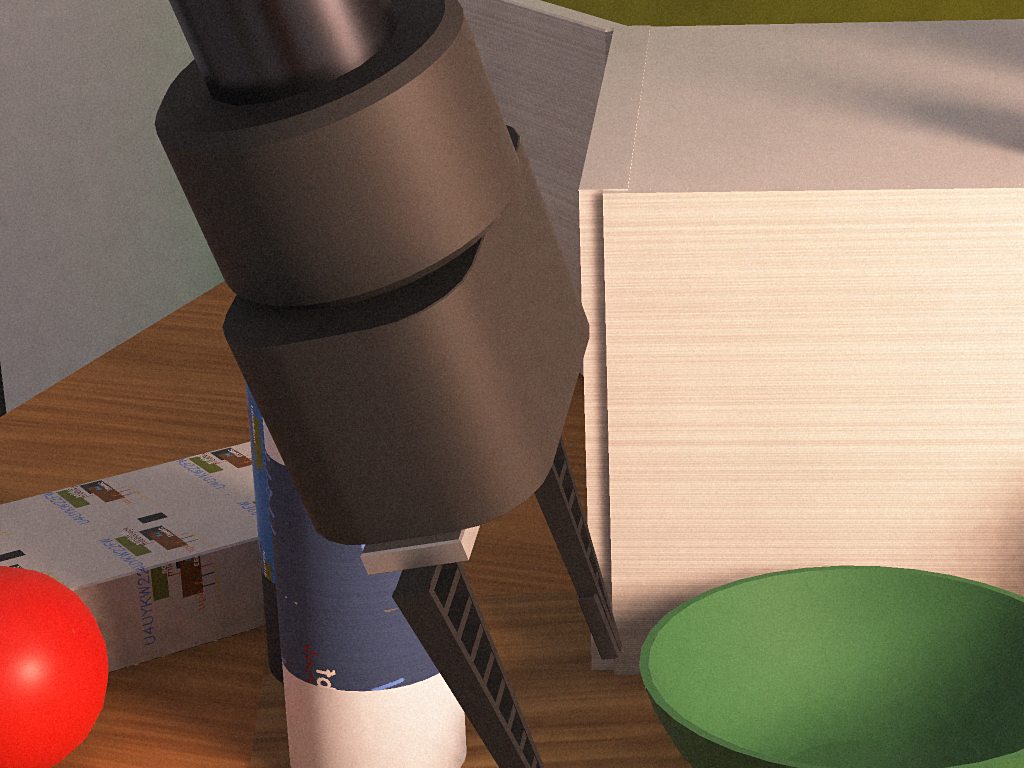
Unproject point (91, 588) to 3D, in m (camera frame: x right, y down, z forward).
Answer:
(-0.153, 0.074, 0.804)

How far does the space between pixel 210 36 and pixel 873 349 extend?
1.193 feet

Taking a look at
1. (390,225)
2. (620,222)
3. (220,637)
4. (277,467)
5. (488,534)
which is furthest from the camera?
(488,534)

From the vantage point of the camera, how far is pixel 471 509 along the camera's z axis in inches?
18.47

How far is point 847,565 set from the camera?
0.779m

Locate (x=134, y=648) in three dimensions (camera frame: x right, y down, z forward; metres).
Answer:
(-0.140, 0.098, 0.821)

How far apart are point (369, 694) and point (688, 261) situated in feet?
0.589

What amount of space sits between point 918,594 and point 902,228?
126mm

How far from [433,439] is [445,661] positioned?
5.5cm

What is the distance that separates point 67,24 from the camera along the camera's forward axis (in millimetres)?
3201

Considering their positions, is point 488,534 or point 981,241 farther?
point 488,534

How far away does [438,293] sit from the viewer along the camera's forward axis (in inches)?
17.69

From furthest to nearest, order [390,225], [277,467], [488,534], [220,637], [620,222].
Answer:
[488,534], [220,637], [620,222], [277,467], [390,225]

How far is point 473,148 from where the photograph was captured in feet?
1.493

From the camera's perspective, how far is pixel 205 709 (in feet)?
2.587

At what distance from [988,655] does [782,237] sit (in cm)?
15.6

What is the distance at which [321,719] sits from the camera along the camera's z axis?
71.8cm

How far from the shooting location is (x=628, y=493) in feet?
2.548

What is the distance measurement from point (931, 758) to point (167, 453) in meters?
0.432

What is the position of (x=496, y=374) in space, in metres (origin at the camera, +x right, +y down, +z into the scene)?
(-0.003, -0.002, 0.462)

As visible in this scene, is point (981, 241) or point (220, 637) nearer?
point (981, 241)

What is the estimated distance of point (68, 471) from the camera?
3.316ft
